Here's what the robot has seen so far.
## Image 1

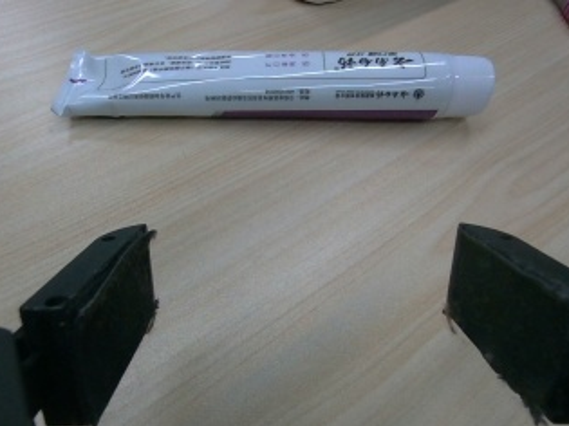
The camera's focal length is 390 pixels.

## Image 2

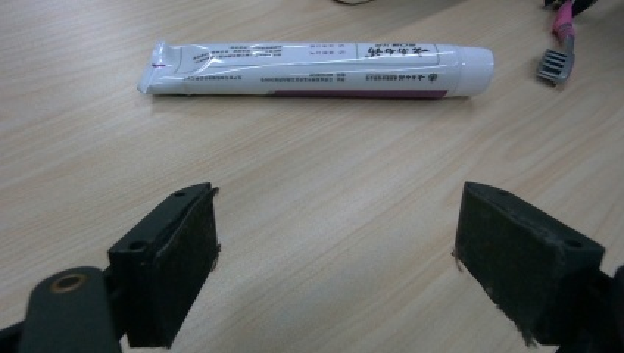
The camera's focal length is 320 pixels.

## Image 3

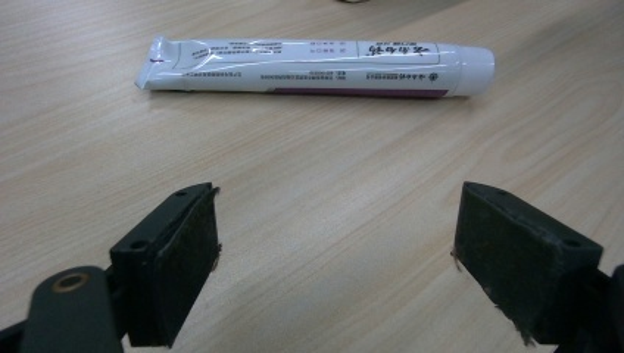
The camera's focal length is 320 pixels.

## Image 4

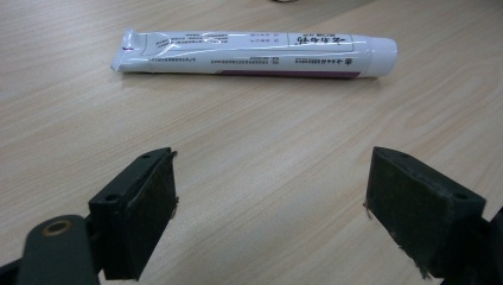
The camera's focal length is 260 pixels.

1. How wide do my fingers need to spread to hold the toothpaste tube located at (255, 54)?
Somewhere near 31 millimeters.
